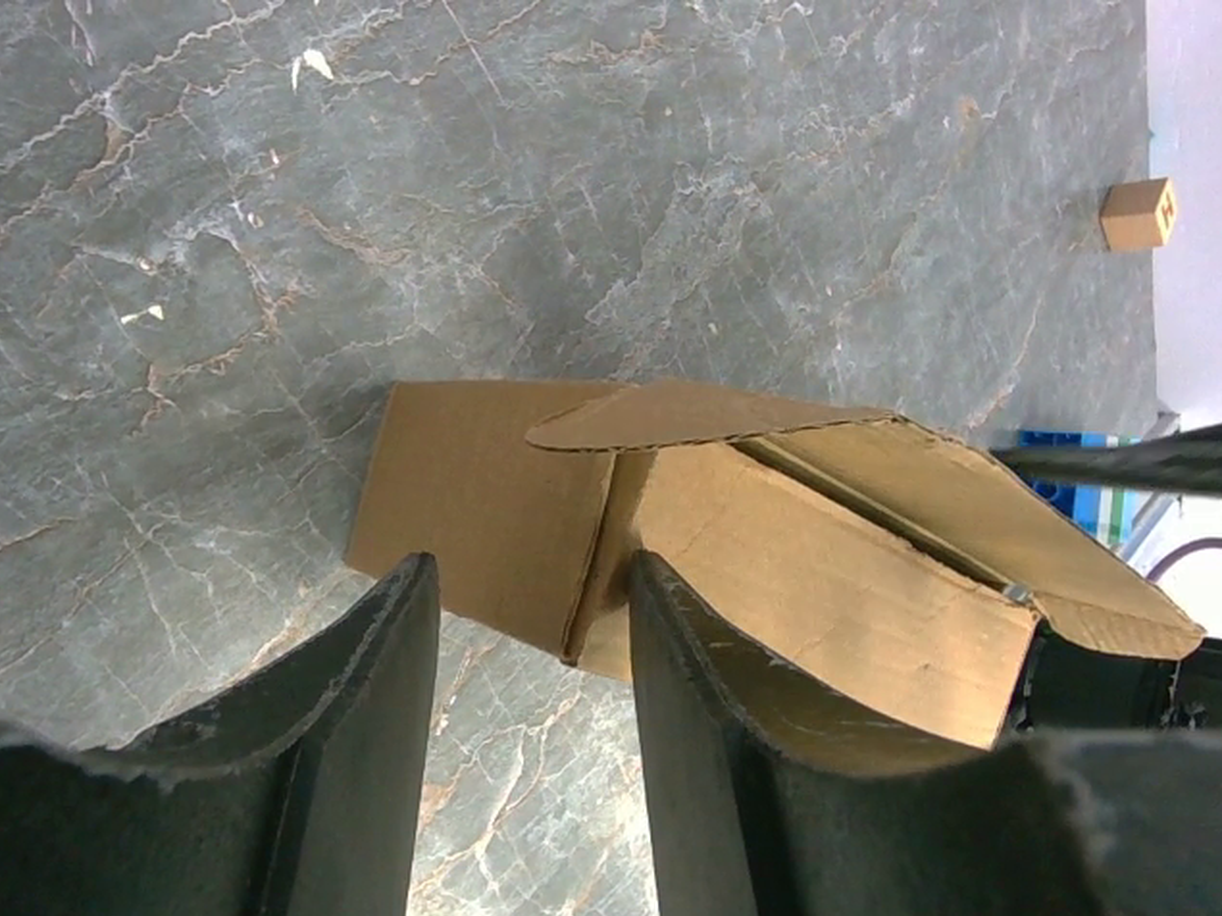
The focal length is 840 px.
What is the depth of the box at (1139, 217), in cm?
51.2
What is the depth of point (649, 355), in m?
0.28
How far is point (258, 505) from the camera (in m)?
0.20
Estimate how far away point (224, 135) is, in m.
0.19
